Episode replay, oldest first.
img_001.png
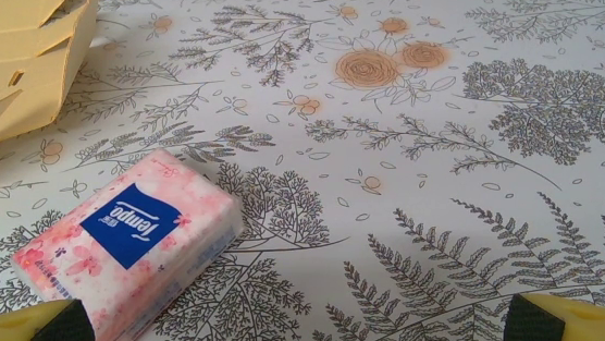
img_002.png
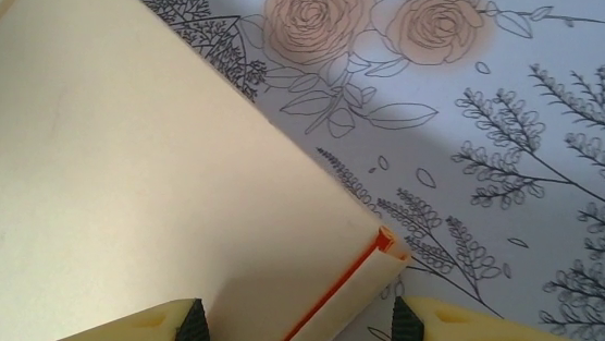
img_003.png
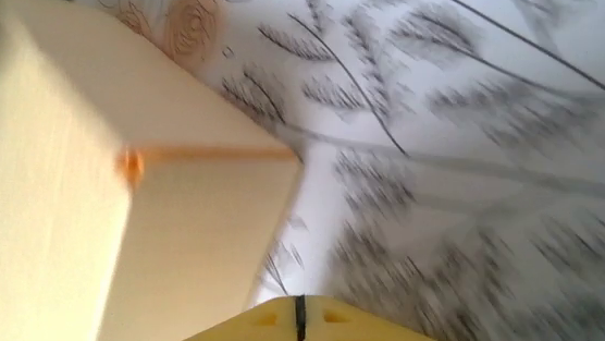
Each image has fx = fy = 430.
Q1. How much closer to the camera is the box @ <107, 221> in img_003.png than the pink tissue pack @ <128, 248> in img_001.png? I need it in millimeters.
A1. 86 mm

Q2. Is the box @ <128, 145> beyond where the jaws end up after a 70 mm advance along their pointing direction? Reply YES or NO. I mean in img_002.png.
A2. NO

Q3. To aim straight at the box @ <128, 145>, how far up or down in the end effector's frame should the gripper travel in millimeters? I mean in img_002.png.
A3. up by 26 mm

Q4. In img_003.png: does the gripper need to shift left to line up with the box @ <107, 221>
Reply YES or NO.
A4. YES

